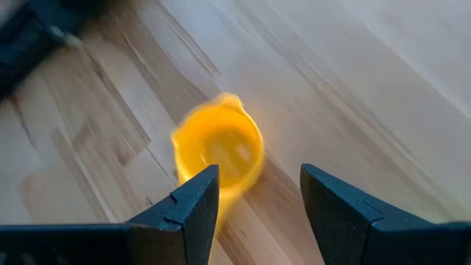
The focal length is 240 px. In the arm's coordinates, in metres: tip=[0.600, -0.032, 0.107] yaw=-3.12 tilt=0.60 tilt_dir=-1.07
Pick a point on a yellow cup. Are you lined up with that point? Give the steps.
Yellow cup: pixel (216, 138)
Going straight down, the gripper lands at: (288, 173)
Error right in the picture: about -0.064 m
Error up in the picture: about 0.032 m
Picture right, in the arm's axes = (cos(yaw), sin(yaw)) = (cos(-3.12), sin(-3.12)) = (-1.000, -0.022)
Picture up, in the arm's axes = (-sin(yaw), cos(yaw)) = (0.022, -1.000)
Move = error right * picture right + error up * picture up = -0.064 * (-1.000, -0.022) + 0.032 * (0.022, -1.000) = (0.065, -0.031) m
New position = tip + move = (0.600, -0.032) + (0.065, -0.031) = (0.665, -0.063) m
Distance to move = sqrt(0.065^2 + (-0.031)^2) = 0.072 m
Lined up (within 0.02 m)? 0.072 >= 0.02, so no
